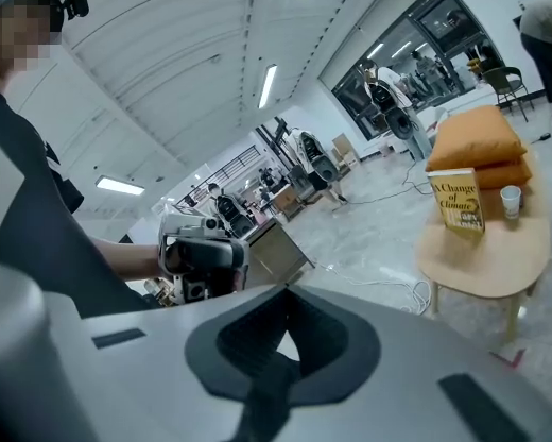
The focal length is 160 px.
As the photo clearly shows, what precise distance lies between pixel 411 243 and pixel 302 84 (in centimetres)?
444.4

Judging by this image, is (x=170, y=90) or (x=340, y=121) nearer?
(x=170, y=90)

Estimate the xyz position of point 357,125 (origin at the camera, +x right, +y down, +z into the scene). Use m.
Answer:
(1.947, -2.317, 3.222)

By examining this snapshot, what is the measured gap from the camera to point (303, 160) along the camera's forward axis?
7.207 feet

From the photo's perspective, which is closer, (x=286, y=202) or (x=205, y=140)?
(x=205, y=140)

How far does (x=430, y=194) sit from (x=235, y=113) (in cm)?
360.3

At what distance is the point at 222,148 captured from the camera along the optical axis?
3.712 metres

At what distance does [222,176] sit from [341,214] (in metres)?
3.237

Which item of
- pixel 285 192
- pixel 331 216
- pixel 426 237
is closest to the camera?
pixel 426 237

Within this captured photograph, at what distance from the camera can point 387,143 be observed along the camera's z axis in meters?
2.489

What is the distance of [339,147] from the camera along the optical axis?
12.732ft

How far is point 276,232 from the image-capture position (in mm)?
1504

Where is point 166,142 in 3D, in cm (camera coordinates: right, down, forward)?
(-191.2, -129.4, 232.0)

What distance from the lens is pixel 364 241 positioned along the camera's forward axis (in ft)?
4.609

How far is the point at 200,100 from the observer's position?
199.0 cm

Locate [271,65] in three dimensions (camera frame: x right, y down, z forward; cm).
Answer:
(-13.0, -230.5, 179.5)

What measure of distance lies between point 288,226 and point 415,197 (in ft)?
8.431

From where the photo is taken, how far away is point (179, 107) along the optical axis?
1.849m

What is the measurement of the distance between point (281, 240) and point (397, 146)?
2.748 m

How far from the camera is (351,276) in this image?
3.877ft

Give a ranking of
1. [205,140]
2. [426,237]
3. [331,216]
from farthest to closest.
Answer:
[205,140] → [331,216] → [426,237]

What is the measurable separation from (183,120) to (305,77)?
3086mm
